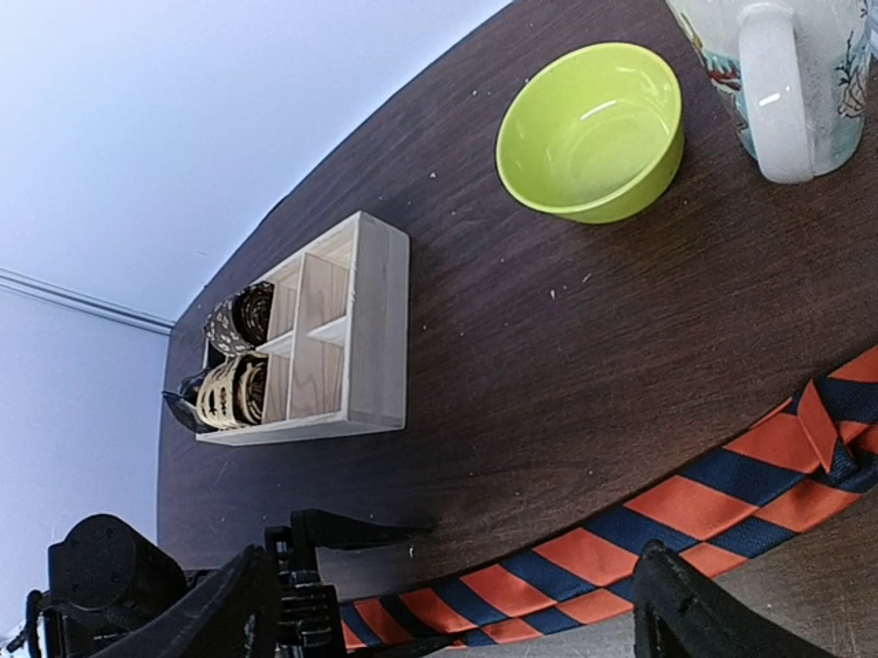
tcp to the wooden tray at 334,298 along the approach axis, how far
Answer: Looks like 0.319m.
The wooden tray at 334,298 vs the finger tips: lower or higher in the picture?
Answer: The wooden tray at 334,298 is higher in the picture.
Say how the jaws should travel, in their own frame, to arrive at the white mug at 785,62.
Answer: 0.092m to the right, 0.117m up and 0.049m forward to get there.
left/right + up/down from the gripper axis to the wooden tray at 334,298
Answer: The sideways and vertical offset from the gripper's axis to the wooden tray at 334,298 is 0.102m to the left and 0.053m down.
